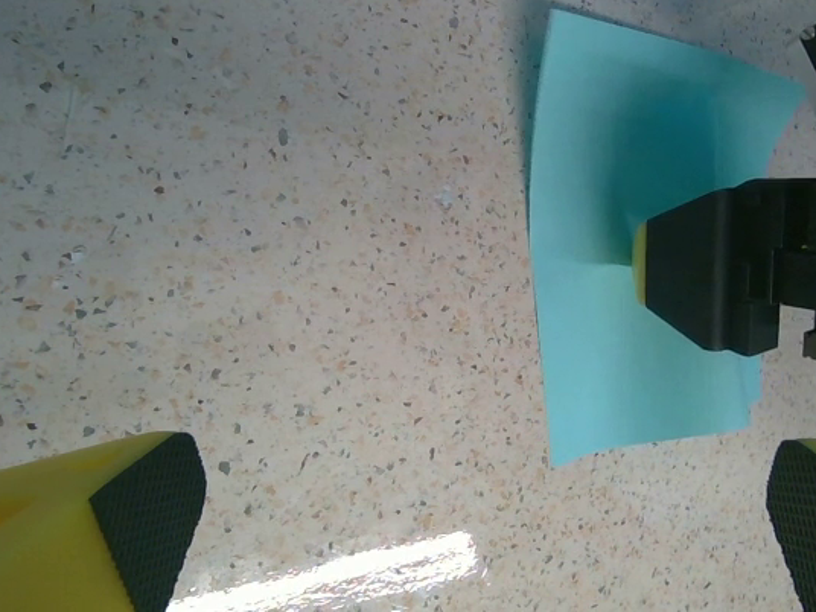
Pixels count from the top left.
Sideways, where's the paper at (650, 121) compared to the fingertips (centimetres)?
Right by 8.2 centimetres.
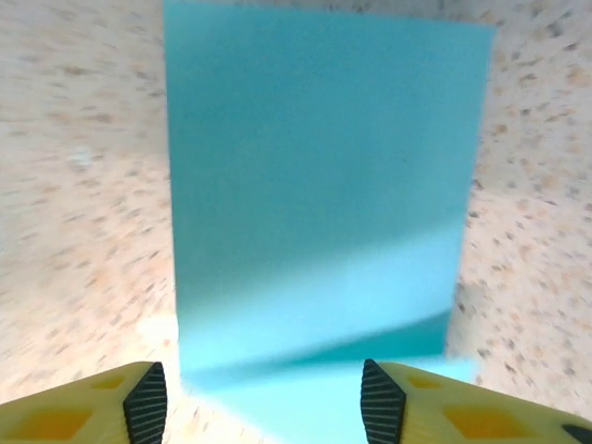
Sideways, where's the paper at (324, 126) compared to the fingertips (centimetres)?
Right by 2.1 centimetres.
